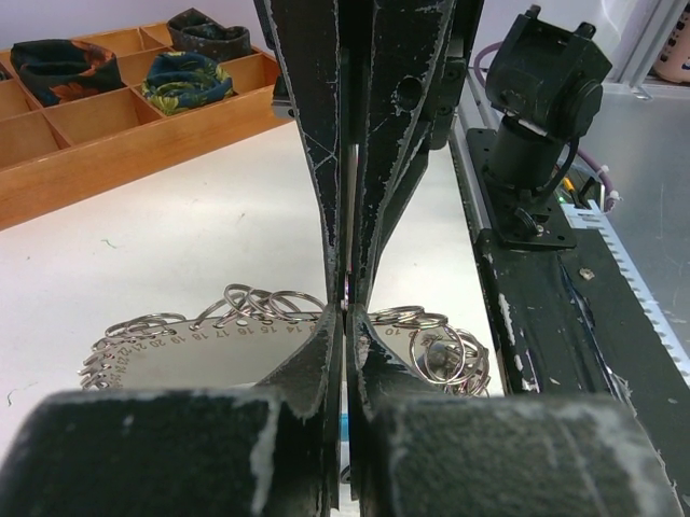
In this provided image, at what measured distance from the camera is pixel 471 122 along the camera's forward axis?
52.9 cm

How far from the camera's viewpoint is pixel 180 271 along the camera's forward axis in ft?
1.076

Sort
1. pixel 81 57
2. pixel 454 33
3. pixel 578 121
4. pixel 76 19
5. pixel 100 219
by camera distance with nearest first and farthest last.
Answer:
pixel 454 33 → pixel 578 121 → pixel 100 219 → pixel 81 57 → pixel 76 19

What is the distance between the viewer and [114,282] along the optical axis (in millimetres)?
317

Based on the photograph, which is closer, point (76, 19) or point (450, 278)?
point (450, 278)

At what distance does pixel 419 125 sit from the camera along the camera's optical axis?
0.146 meters

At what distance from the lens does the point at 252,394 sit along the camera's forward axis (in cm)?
3.4

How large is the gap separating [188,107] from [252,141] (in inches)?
3.02

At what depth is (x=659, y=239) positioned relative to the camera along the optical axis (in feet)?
1.271

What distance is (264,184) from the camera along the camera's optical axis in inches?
16.27

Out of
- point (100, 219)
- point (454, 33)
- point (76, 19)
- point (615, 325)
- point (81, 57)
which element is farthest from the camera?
point (76, 19)

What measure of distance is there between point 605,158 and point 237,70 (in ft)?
1.471

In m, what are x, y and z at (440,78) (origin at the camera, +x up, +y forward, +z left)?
(0.058, 0.136, -0.029)

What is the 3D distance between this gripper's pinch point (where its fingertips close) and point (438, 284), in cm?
19.9

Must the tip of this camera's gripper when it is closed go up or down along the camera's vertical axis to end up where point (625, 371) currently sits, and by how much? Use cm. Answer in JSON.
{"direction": "down", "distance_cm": 5.8}

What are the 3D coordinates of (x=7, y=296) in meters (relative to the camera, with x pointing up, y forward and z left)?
(-0.028, 0.301, 0.249)

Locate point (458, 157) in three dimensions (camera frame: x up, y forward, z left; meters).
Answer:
(0.112, 0.473, -0.120)

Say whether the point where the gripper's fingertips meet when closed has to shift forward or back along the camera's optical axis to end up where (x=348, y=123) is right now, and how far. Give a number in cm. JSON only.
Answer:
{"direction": "back", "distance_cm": 2.3}

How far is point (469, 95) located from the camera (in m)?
0.584

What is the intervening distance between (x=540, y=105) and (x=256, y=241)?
25.4 cm

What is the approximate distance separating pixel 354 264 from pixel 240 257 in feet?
0.721

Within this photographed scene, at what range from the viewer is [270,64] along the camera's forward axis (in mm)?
517

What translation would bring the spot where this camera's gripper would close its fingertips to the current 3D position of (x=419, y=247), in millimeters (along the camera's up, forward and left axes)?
(28, 216, -61)

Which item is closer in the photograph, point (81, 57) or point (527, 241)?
point (527, 241)

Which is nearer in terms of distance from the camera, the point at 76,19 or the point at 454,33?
the point at 454,33

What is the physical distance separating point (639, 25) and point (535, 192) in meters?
0.413

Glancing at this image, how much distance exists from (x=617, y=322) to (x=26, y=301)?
0.435 m
